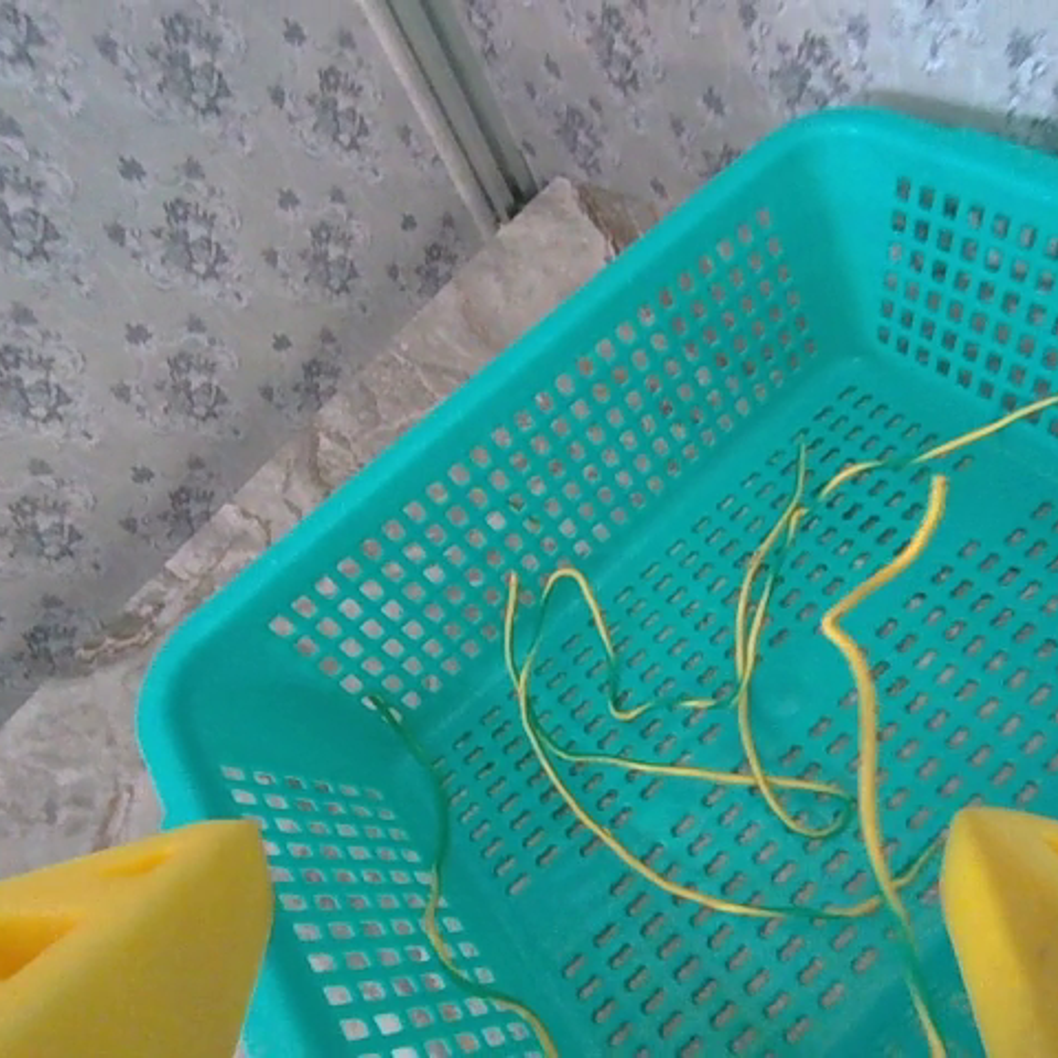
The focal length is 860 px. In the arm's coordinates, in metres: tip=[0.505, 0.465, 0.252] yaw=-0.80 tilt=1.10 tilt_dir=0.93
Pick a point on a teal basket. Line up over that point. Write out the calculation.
Teal basket: pixel (884, 281)
Spot straight below the gripper: (821, 1047)
Error right in the image: about 0.077 m
Error up in the image: about 0.267 m
Image right, in the arm's axes = (cos(yaw), sin(yaw)) = (cos(-0.80), sin(-0.80)) = (0.697, -0.717)
Image up, in the arm's axes = (-sin(yaw), cos(yaw)) = (0.717, 0.697)
Move = error right * image right + error up * image up = 0.077 * (0.697, -0.717) + 0.267 * (0.717, 0.697) = (0.245, 0.131) m
Goal = tip + move = (0.505, 0.465) + (0.245, 0.131) = (0.750, 0.596) m
Distance to move = sqrt(0.245^2 + 0.131^2) = 0.278 m
Lined up before moving (within 0.02 m)? 0.278 >= 0.02, so no
